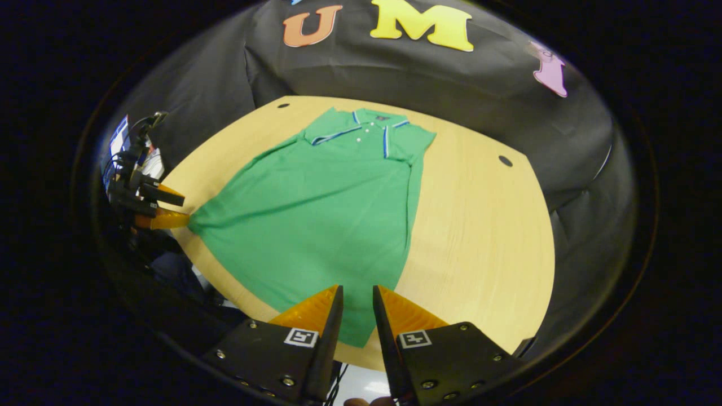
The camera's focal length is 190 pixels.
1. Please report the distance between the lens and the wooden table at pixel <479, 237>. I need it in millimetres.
Its depth is about 254 millimetres.
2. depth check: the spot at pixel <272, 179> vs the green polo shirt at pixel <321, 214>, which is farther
The spot at pixel <272, 179> is deeper.
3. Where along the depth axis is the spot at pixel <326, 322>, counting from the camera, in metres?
Close to 0.084 metres.
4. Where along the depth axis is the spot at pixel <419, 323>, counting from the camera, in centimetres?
Depth: 8.0 centimetres.
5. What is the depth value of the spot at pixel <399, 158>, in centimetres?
I'd say 35.8 centimetres.
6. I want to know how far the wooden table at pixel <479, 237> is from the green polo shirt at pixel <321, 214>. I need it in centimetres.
My estimate is 26.4 centimetres.
